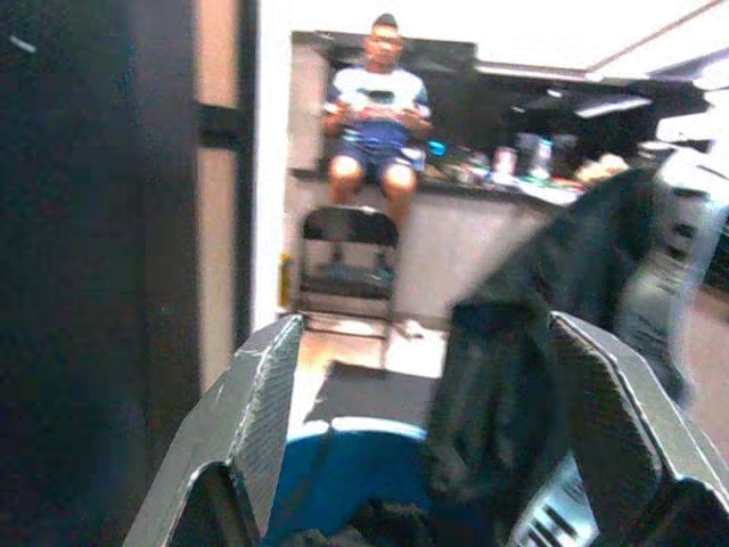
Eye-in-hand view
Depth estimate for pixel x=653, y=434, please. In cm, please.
Pixel x=653, y=434 sits about 7.1 cm away.
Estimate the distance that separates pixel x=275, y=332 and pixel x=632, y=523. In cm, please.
Looks like 7.1 cm.
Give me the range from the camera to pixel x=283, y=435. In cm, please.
Looks like 9.3 cm.
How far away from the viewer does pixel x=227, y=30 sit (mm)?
Depth: 922 mm.
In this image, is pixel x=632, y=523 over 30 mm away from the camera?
yes
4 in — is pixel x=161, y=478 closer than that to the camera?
yes
